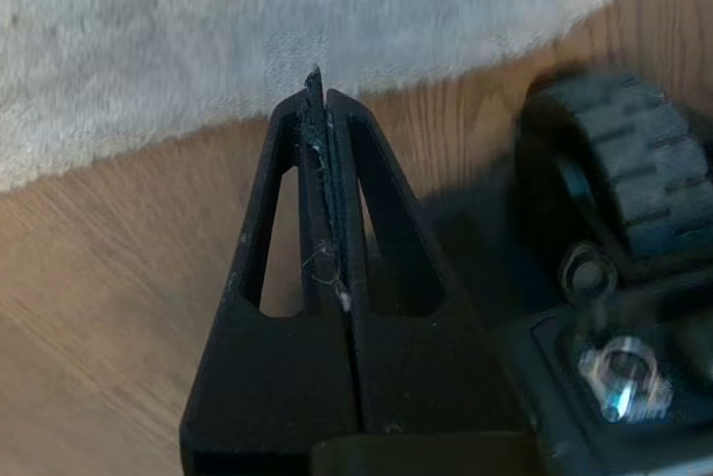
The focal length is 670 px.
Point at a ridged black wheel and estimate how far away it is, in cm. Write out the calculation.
Pixel: (601, 119)
Opposite edges: (597, 208), (667, 99)
Size in the image = √((667 - 597)² + (208 - 99)²) = 130 px
Real size ≈ 7.1 cm
Depth = focal length · real size / size in the image = 670 · 7.1 / 130 = 36.6 cm
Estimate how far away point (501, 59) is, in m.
0.40
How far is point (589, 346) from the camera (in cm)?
29.3
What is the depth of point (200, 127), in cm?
41.6
